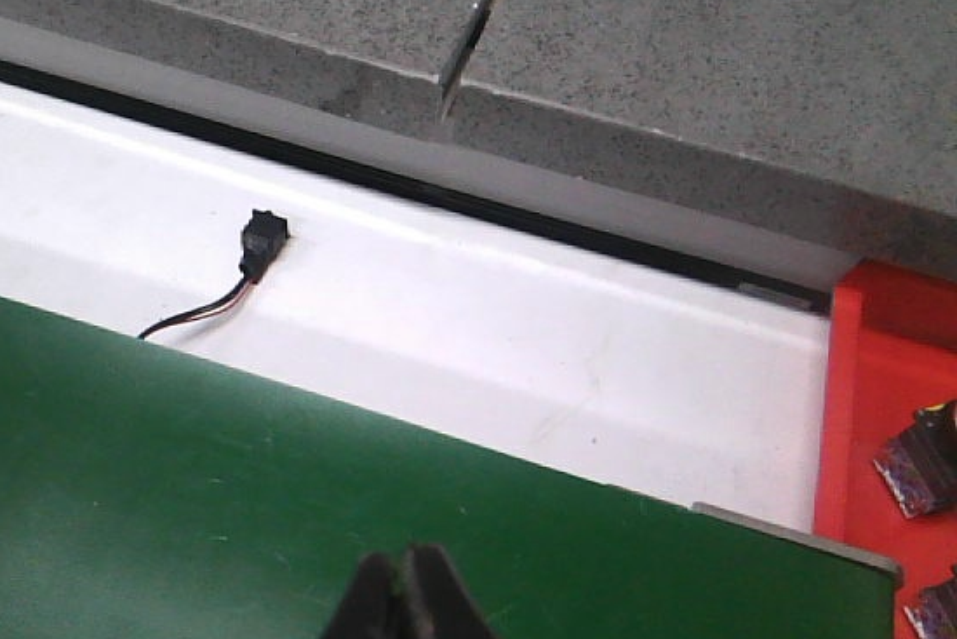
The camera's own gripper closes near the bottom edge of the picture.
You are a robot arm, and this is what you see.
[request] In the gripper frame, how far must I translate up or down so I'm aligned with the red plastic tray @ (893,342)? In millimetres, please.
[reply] It's 62 millimetres down in the gripper's frame.
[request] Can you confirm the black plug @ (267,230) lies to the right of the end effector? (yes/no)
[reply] No
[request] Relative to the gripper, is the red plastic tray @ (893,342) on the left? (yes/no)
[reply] No
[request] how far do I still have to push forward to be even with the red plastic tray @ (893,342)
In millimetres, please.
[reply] 317 millimetres more.
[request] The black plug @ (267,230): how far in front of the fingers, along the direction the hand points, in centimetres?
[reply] 35.3 centimetres.
